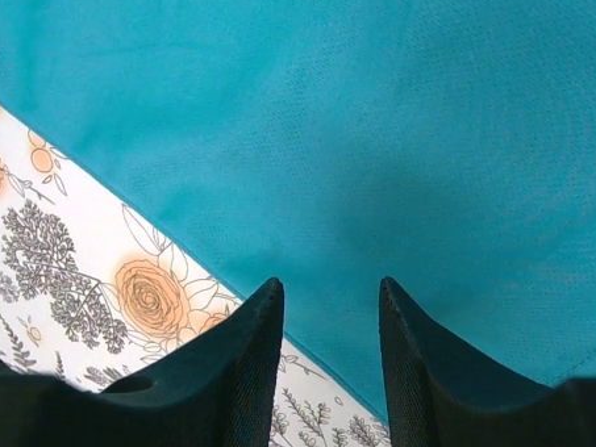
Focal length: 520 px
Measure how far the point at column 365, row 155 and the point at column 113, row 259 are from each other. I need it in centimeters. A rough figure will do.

13 cm

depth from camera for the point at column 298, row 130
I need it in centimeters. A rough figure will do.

17 cm

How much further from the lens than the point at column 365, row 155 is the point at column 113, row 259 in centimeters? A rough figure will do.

7 cm

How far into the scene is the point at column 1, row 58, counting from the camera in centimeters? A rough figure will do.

22 cm

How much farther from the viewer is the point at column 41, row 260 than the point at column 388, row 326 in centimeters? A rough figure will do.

14 cm

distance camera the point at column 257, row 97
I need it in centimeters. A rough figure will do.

18 cm

